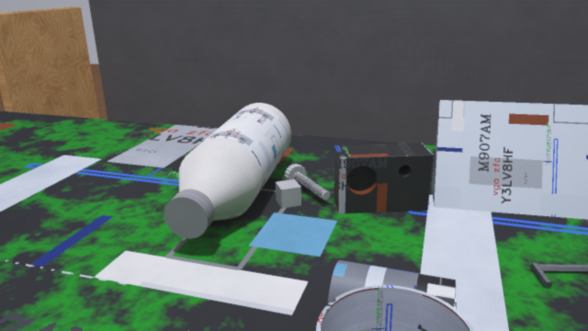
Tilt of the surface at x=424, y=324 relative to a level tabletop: 88°
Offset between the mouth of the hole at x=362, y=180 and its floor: 0.8 cm
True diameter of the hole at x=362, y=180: 2.4 cm
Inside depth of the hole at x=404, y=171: 1.6 cm
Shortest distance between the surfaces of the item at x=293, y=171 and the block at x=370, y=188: 0.5 cm
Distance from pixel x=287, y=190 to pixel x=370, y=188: 6.7 cm
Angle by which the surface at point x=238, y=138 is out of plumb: 69°
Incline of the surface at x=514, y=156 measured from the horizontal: 63°
